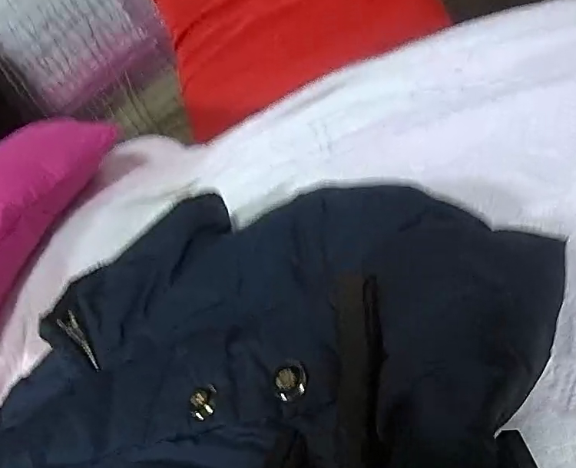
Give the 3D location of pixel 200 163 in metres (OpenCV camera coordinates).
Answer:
(-0.106, -0.086, 0.558)

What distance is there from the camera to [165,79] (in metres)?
0.889

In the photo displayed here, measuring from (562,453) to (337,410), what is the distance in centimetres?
8.3

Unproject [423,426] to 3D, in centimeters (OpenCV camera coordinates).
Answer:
(3.7, 5.4, 12.0)

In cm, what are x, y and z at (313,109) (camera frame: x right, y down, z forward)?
(2.3, -13.0, 48.3)

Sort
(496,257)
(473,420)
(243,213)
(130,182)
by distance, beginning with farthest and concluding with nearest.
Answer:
(130,182) → (243,213) → (496,257) → (473,420)

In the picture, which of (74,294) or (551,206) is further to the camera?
(74,294)

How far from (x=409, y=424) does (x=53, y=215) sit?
509 mm

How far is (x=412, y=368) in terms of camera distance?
135 mm

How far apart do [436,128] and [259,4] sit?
0.428 metres

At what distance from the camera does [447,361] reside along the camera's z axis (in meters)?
0.131

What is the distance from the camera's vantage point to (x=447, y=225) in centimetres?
18.0

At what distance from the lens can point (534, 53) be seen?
1.167 feet

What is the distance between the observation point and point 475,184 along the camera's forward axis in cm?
26.2

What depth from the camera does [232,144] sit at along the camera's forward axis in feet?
1.774

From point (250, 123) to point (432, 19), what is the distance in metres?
0.277

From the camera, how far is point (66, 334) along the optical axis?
0.308 meters

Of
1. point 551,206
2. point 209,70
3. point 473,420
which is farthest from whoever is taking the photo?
point 209,70

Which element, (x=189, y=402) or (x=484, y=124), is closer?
(x=189, y=402)

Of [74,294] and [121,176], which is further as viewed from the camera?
[121,176]

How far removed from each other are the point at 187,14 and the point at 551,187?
2.197 ft

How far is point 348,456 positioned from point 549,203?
0.569 feet

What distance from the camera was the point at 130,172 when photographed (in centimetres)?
56.8
